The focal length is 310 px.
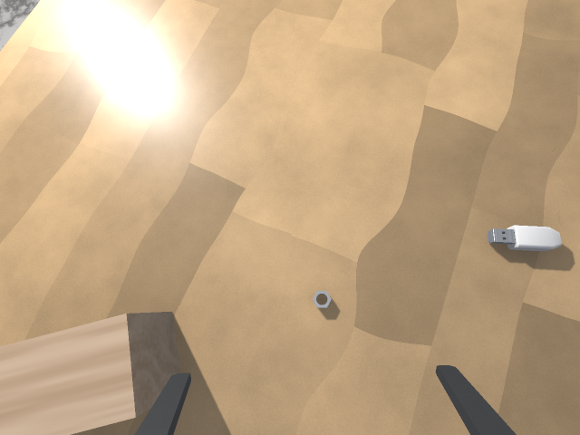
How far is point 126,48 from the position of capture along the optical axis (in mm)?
251

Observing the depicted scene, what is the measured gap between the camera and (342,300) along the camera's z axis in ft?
0.60

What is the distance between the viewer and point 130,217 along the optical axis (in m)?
0.21

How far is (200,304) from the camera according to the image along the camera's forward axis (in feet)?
0.62

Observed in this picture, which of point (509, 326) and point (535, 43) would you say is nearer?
point (509, 326)

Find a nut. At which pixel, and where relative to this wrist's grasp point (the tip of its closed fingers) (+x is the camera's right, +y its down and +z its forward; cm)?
[328,299], offset (1.3, -1.4, 5.7)

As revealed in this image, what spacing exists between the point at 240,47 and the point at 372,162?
5.57 inches

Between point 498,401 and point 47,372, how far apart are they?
22.6 centimetres

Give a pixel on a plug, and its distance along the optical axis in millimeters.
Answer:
(526, 237), 177 millimeters

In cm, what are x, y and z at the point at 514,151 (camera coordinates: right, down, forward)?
(14.9, -4.4, 20.3)

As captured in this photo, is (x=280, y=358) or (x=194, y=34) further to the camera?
(x=194, y=34)

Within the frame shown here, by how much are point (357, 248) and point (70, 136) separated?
22.7 cm

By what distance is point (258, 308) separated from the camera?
18.7 centimetres

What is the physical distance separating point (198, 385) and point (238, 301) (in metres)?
0.05

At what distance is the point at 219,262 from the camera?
0.644 feet

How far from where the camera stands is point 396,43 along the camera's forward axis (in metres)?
0.23

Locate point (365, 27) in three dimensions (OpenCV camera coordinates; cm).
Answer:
(5.9, -14.9, 24.0)

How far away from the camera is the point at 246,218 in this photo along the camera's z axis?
20.3cm

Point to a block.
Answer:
[86,374]
